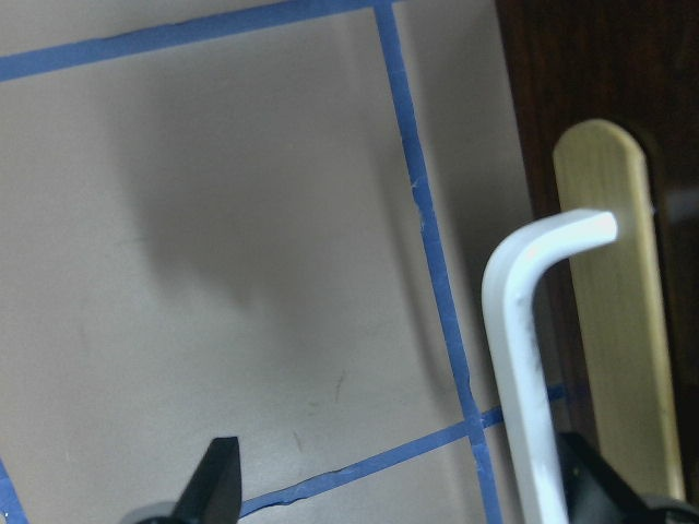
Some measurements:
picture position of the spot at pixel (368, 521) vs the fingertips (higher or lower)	lower
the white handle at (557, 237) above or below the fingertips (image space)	above
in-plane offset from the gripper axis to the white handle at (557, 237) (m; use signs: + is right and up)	(0.056, 0.065)
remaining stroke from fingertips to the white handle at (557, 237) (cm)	1.6
